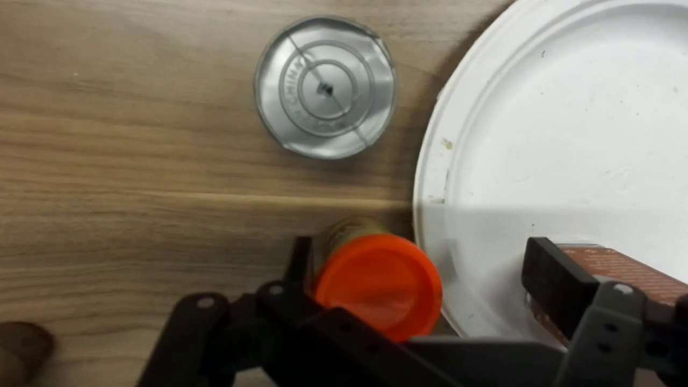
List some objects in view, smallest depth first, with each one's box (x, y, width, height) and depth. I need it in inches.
silver metal can: [254, 17, 142, 142]; 4.8 in
orange-capped bottle: [314, 217, 128, 125]; 5.8 in
dark brown object: [0, 322, 54, 65]; 7.2 in
brown box: [527, 244, 161, 101]; 7.4 in
white plate: [414, 0, 274, 342]; 7.9 in

